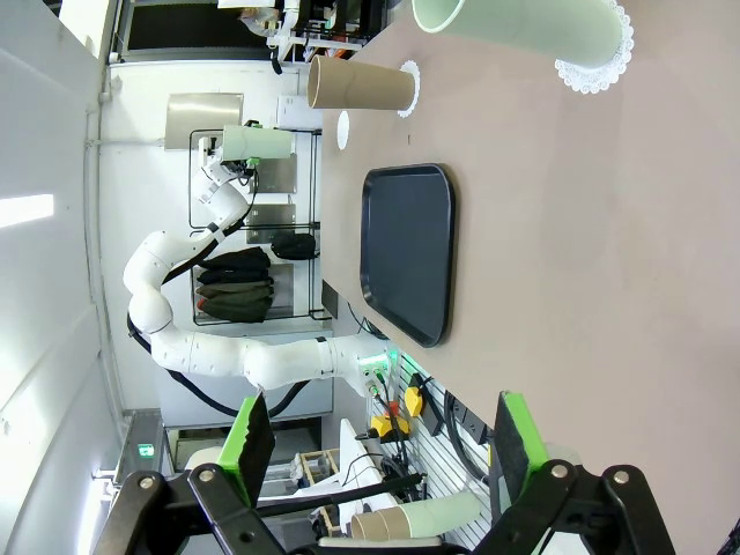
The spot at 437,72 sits 537 mm from the camera.
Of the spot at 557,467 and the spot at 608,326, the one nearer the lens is the spot at 557,467.
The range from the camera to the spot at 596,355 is 326 mm.
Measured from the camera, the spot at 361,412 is 3673 mm away.
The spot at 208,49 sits 3740 mm from the camera.
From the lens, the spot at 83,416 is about 3071 mm away.
